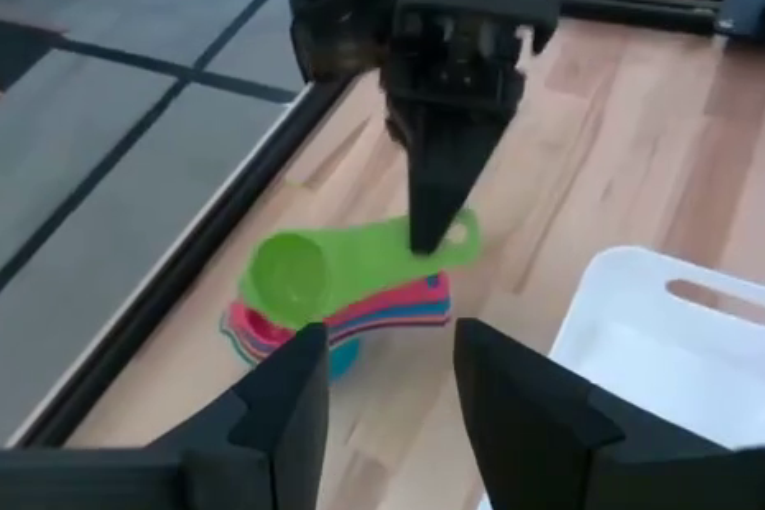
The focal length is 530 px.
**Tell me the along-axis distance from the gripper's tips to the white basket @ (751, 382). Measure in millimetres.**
186 mm or so.

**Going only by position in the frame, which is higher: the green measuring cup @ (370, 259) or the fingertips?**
The green measuring cup @ (370, 259) is higher in the frame.

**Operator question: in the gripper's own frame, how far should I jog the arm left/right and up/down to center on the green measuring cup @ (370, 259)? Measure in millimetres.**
Move the gripper 6 mm to the right and 46 mm down.

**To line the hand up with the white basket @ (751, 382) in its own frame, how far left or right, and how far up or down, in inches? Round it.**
To line the gripper up with the white basket @ (751, 382) in its own frame, it should move 10 in to the right and 5 in down.

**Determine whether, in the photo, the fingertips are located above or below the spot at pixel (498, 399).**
In the photo, the fingertips are above the spot at pixel (498, 399).

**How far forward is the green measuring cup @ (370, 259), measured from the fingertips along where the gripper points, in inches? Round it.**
Still 7 in.

